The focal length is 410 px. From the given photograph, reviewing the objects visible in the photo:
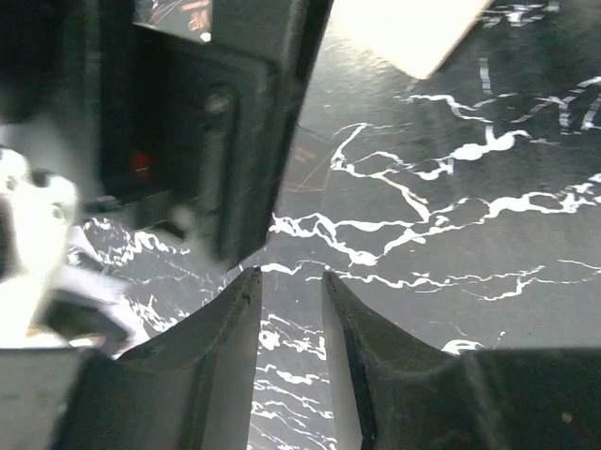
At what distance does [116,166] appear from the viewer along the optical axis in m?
0.092

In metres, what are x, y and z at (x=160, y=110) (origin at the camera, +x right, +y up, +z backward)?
(-0.033, 0.027, -0.096)

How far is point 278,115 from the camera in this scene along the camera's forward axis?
93 mm

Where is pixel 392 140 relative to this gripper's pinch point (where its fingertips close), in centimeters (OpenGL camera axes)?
(5.7, 6.8, -8.3)

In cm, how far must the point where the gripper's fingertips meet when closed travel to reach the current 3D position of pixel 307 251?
17.7

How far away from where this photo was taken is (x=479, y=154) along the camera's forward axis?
20.7cm

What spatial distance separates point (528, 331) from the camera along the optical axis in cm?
24.0

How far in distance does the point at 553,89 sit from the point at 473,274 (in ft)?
0.367

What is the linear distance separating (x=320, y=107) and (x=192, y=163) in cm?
16.9

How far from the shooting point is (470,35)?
0.183 metres

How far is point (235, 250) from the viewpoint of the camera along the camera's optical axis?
9.8 cm

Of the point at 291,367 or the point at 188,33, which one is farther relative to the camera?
the point at 291,367

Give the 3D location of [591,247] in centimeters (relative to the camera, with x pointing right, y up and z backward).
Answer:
(14.1, -1.1, -19.6)

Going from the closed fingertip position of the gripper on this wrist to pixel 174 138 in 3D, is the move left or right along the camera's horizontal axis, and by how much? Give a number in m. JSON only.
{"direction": "left", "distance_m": 0.026}

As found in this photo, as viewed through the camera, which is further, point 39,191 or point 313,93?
point 313,93

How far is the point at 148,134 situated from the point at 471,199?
178mm

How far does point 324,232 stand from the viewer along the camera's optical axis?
303 millimetres

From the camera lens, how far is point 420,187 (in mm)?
237

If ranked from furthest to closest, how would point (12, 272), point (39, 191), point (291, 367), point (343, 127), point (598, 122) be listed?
point (291, 367)
point (343, 127)
point (598, 122)
point (12, 272)
point (39, 191)

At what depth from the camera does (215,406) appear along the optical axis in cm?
6.7

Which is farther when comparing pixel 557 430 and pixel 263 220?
pixel 263 220

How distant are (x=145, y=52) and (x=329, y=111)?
0.548 ft

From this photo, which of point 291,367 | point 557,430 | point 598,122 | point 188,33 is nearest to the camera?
point 557,430

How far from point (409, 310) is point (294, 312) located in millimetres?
125

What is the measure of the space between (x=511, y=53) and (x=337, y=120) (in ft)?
0.326

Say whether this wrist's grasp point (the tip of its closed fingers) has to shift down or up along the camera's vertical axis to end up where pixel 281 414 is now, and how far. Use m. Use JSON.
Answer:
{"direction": "down", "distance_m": 0.223}

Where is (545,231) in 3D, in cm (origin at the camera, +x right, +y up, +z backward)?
(12.4, -0.3, -20.5)
